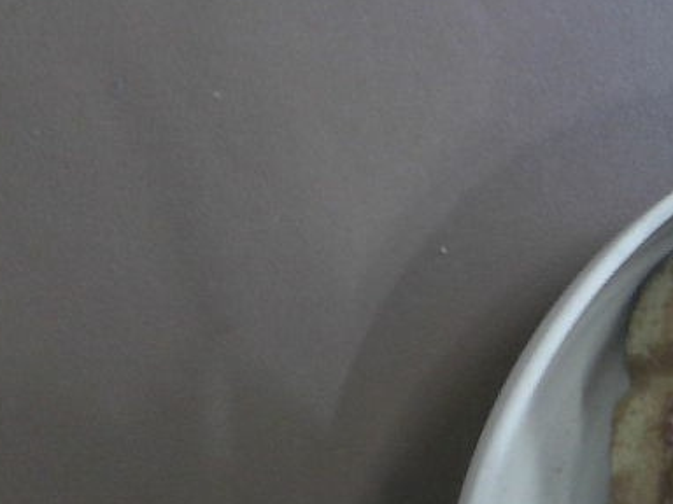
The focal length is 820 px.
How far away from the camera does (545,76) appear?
0.550ft

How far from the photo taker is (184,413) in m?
0.15

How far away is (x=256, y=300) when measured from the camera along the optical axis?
0.15 m

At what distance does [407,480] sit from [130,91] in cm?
9.0

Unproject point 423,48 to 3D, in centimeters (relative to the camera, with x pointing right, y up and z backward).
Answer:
(1.7, 4.0, -15.9)

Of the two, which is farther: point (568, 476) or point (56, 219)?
point (568, 476)

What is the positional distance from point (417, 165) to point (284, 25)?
3.7 cm

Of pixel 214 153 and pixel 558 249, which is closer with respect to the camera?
pixel 214 153

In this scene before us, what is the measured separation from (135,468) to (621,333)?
0.10m

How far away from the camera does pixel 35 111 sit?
0.14 metres

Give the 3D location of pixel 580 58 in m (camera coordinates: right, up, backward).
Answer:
(0.052, 0.041, -0.170)

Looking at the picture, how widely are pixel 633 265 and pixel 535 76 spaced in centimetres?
4.4

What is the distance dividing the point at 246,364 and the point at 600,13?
105mm

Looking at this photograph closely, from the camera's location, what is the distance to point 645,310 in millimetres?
160

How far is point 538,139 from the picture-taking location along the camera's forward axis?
0.552ft

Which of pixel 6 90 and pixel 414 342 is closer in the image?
pixel 6 90

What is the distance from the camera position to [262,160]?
15.0 centimetres

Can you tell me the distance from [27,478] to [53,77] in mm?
67

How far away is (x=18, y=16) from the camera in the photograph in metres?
0.14

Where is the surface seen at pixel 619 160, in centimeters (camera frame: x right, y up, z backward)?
(6.2, 2.0, -17.5)

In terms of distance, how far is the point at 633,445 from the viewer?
0.515ft
